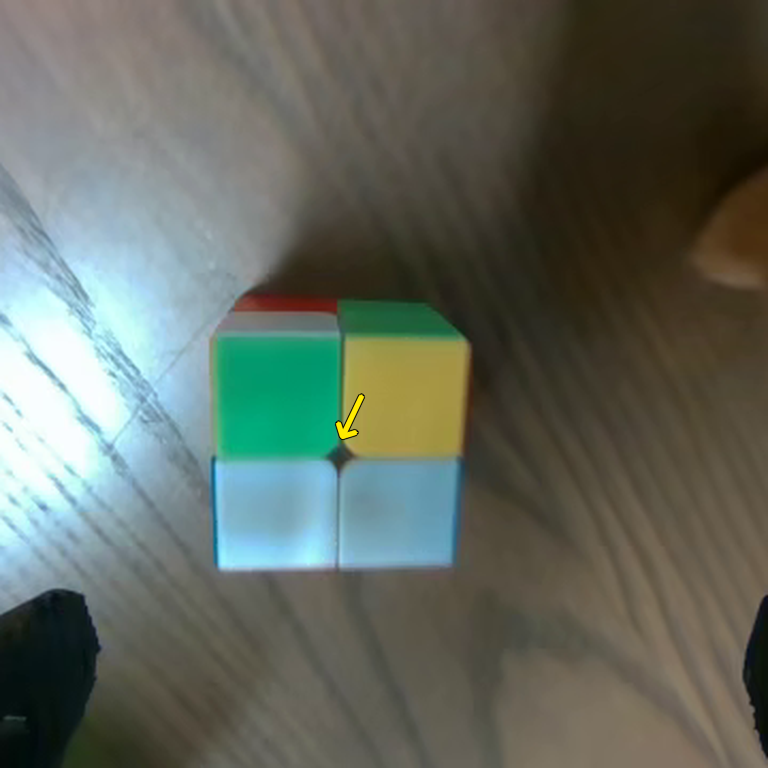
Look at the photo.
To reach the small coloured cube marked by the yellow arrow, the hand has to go left.
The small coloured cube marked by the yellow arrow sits 14 cm from the camera.
